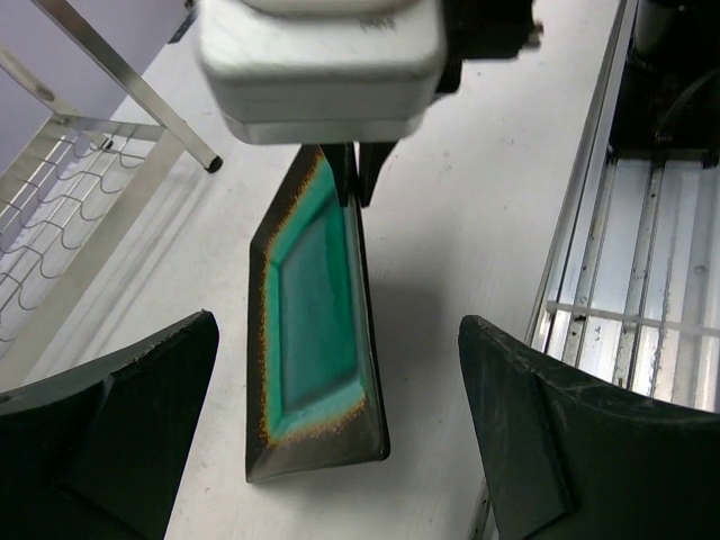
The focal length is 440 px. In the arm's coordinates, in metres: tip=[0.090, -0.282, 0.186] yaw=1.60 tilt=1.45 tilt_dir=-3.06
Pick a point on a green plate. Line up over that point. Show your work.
Green plate: at (316, 413)
Where the gripper would land: (442, 431)
Offset right in the image ≈ -0.058 m
Offset up in the image ≈ 0.001 m
Image right, in the arm's axes = (cos(yaw), sin(yaw)) = (cos(1.60), sin(1.60)) = (-0.029, 1.000)
Image up, in the arm's axes = (-sin(yaw), cos(yaw)) = (-1.000, -0.029)
Move = offset right × image right + offset up × image up = -0.058 × (-0.029, 1.000) + 0.001 × (-1.000, -0.029) = (0.001, -0.058) m
Goal = tip + move = (0.090, -0.282) + (0.001, -0.058) = (0.091, -0.340) m
Length of the move = √(0.001² + (-0.058)²) = 0.058 m
Lined up already (within 0.02 m)? 0.058 ≥ 0.02, so no
